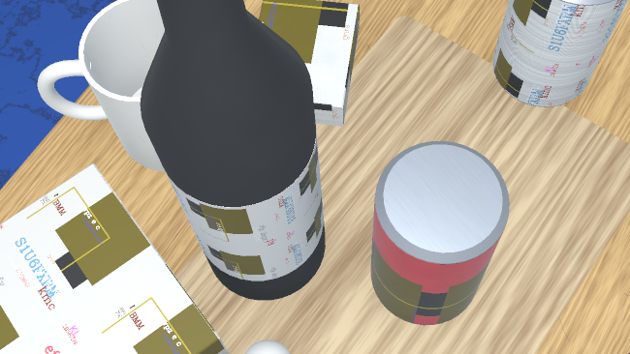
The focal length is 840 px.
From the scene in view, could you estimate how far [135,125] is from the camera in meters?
0.504

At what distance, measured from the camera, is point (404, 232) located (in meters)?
0.404

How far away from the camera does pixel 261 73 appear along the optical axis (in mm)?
328

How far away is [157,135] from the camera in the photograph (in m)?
0.353

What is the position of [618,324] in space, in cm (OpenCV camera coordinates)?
(18.2, 8.9, 50.7)

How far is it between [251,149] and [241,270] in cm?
14.0

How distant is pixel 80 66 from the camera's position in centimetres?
48.8

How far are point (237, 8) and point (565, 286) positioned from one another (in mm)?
309

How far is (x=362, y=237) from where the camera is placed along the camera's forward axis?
53.4 cm

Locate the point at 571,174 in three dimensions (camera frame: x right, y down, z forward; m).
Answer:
(0.167, -0.002, 0.546)

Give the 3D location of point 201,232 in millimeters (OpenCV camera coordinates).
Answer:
(-59, 29, 437)

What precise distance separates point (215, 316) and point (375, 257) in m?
0.116

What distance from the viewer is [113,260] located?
466mm

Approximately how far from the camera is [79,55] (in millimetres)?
491

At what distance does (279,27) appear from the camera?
571 millimetres
